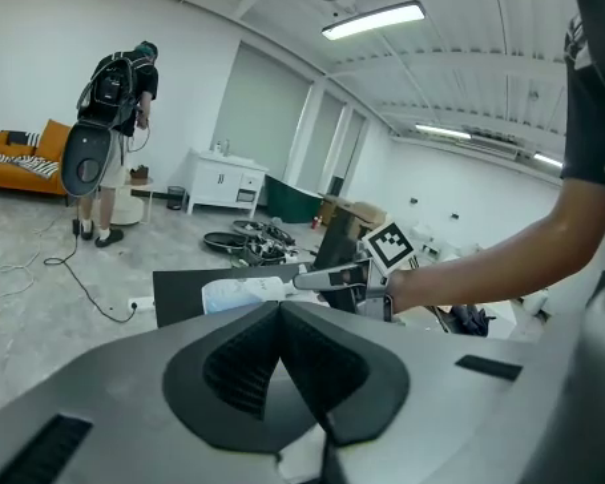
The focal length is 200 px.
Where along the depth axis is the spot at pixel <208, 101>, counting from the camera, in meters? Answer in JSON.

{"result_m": 2.10}

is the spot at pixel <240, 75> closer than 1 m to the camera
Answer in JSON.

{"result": false}

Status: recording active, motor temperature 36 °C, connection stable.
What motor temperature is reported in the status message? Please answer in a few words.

36 °C

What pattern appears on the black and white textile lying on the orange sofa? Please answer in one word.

Striped

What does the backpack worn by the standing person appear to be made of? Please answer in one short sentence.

The backpack appears to be made mainly of fabric.

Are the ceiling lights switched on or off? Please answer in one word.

On

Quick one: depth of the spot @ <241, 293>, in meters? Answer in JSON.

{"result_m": 0.29}

